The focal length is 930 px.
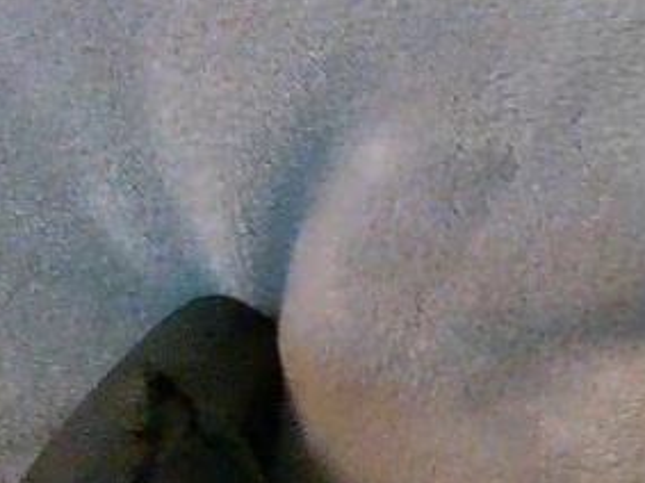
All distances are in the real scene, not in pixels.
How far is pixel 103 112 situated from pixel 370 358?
3.7 cm

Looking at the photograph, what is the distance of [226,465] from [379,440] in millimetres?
16

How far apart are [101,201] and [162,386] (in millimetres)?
26

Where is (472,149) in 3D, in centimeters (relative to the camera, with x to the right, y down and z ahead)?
(1.3, -0.8, 8.0)

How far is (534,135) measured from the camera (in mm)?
77

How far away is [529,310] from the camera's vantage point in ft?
0.252

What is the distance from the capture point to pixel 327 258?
0.281 ft

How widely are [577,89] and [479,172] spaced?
0.035 feet

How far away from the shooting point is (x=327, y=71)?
85 mm

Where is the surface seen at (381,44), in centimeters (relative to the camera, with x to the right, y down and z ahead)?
(0.5, -1.7, 8.3)

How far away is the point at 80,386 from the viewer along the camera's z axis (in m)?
0.092

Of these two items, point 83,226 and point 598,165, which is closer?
point 598,165

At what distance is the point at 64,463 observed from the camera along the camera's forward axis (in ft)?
0.235

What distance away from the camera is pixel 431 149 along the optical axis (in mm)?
82

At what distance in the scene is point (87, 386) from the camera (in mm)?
91

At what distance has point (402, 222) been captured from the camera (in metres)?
0.082

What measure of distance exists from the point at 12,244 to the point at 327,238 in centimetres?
3.4

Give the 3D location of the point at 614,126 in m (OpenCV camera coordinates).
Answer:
(0.024, -0.010, 0.075)

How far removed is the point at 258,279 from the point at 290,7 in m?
0.025
